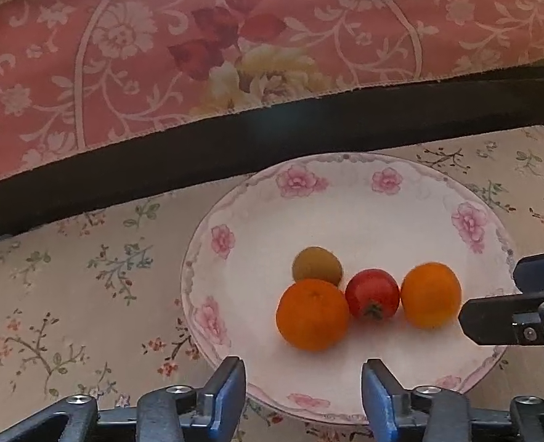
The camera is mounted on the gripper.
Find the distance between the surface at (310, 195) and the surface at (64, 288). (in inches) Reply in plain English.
Measured point to point, the surface at (310, 195) and the surface at (64, 288) are 6.8 in apart.
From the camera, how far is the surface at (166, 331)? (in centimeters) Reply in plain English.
The surface at (166, 331) appears at a camera distance of 25.3 cm.
